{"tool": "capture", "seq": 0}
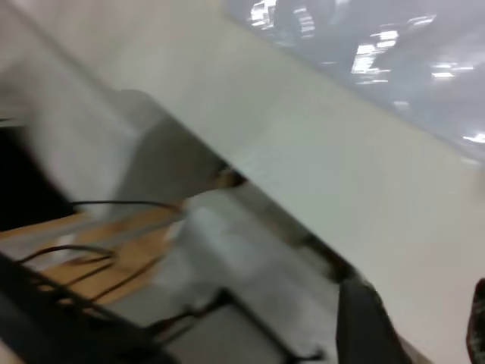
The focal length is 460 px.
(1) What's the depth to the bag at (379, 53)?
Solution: 39.2 centimeters.
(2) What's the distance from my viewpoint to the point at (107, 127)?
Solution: 100.1 centimeters.
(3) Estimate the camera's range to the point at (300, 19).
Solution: 42.4 centimeters.
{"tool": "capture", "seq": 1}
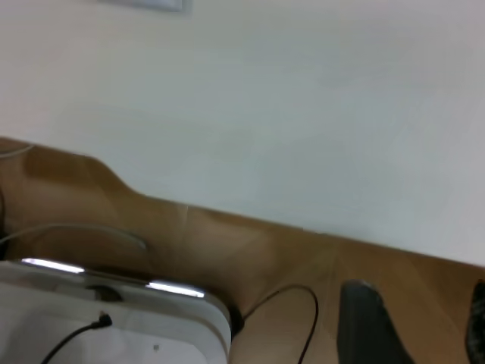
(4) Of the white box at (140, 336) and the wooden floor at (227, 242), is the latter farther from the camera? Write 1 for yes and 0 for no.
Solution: 1
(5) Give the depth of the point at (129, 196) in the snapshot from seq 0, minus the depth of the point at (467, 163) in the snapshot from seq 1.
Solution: 72.6 centimeters.
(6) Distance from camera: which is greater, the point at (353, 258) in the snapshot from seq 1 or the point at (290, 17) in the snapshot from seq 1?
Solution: The point at (353, 258) in the snapshot from seq 1.
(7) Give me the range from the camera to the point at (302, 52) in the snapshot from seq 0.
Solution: 42.9 centimeters.
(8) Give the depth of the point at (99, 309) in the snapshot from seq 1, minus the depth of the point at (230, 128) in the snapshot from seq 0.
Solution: 21.7 centimeters.
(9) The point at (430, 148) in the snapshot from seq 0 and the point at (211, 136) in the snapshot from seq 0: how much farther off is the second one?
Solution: 11.4 centimeters.
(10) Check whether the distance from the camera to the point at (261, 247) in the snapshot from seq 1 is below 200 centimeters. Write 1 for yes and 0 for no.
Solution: 1
